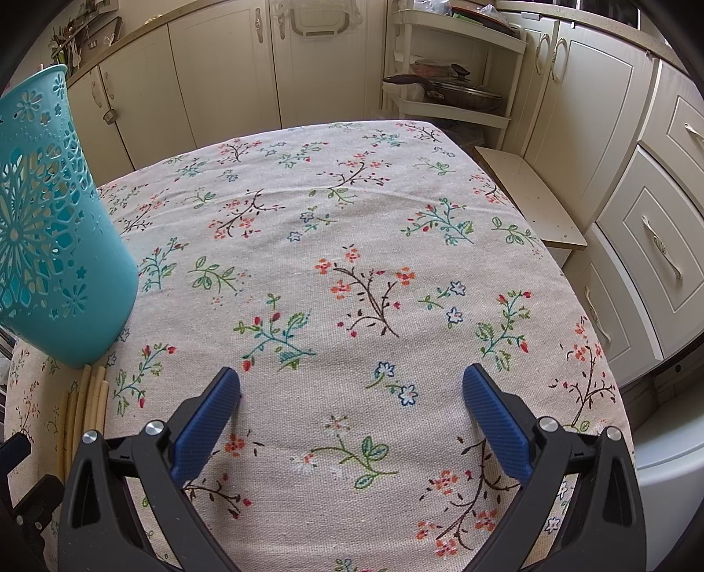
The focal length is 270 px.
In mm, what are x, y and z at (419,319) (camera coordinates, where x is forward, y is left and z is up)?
(130, -33, -11)

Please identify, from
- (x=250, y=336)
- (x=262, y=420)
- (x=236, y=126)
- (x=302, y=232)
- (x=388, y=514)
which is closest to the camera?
(x=388, y=514)

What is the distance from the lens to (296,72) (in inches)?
25.88

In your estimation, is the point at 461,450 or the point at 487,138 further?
the point at 487,138

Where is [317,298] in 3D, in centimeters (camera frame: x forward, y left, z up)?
(13.8, 1.8, -0.1)

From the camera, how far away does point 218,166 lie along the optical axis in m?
0.219

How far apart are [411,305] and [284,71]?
0.949 meters

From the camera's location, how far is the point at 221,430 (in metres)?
0.086

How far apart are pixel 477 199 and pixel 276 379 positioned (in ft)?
0.603

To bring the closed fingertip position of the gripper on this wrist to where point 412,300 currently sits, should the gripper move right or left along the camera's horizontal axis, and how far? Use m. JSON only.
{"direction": "right", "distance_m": 0.030}

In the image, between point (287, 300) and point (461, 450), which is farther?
point (287, 300)

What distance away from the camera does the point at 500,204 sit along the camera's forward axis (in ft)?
0.584

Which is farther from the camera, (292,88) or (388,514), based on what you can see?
(292,88)

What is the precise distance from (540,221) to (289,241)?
0.516 meters

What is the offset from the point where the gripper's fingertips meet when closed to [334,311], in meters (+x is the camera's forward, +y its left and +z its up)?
(0.004, 0.010, 0.029)

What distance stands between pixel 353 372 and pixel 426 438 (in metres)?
0.043

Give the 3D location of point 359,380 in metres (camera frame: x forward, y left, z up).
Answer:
(0.114, -0.003, -0.036)

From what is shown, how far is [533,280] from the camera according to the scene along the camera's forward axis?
140 millimetres

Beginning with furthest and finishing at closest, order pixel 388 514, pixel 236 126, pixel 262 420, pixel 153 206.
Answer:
1. pixel 236 126
2. pixel 153 206
3. pixel 262 420
4. pixel 388 514

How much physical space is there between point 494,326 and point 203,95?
1100mm

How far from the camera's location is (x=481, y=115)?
0.588m

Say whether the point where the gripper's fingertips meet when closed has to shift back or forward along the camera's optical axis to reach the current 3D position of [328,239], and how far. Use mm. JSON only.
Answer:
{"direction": "forward", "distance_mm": 31}

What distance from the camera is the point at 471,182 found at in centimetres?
19.5

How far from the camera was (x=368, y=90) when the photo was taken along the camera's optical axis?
73.1 centimetres

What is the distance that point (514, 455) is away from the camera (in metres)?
0.061

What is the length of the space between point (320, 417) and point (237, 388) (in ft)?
0.128

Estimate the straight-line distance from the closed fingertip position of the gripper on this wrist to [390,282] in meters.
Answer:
0.050
